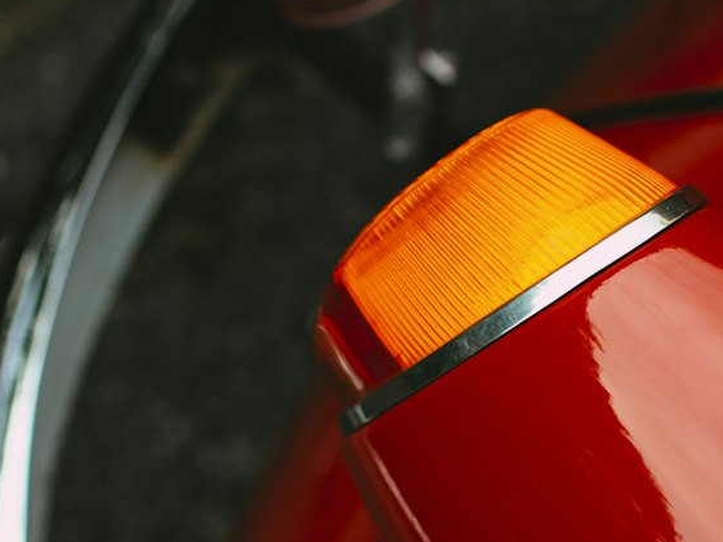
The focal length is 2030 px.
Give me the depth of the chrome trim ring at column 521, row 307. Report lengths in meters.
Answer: 0.538 m.
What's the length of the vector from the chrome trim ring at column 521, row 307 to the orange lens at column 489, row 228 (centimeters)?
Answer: 2.6 cm.
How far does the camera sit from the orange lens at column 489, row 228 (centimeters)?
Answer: 55.0 cm.
